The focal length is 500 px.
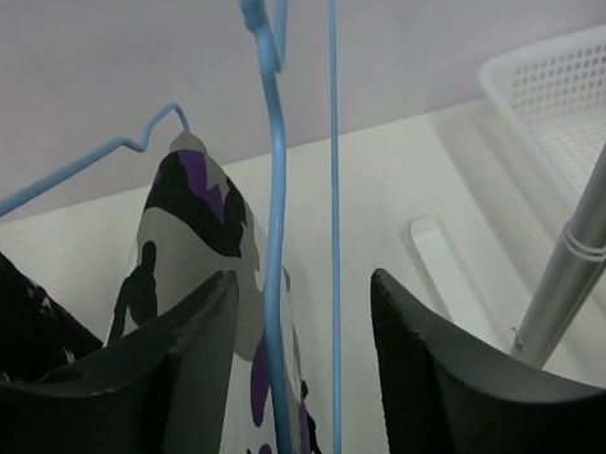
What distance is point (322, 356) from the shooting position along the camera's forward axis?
471 millimetres

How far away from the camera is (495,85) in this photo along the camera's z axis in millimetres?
517

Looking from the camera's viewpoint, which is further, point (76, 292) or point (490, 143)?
point (490, 143)

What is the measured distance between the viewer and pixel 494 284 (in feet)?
1.60

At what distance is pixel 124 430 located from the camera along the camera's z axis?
0.06 metres

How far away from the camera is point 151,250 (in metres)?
0.25

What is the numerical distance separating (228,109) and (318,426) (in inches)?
13.71

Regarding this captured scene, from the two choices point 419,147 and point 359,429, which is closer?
point 359,429

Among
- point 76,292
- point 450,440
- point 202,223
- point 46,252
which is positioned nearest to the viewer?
point 450,440

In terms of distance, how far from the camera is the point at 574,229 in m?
0.21

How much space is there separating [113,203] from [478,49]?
480mm

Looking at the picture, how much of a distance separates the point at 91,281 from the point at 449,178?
422mm

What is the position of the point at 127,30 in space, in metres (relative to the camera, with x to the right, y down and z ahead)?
(-0.168, -0.188, 0.468)

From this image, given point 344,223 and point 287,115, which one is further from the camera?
point 287,115

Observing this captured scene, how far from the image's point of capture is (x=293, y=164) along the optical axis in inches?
24.36

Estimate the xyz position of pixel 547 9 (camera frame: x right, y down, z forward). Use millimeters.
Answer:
(277, -246, 558)

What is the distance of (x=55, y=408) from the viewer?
0.150ft

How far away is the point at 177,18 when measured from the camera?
470 mm

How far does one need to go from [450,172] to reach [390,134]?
0.09 metres

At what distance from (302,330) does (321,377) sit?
0.05m

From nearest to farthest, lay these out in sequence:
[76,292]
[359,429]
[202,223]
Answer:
[202,223], [359,429], [76,292]

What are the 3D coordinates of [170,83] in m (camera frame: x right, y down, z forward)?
(-0.140, -0.152, 0.524)

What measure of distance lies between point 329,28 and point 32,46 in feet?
0.95
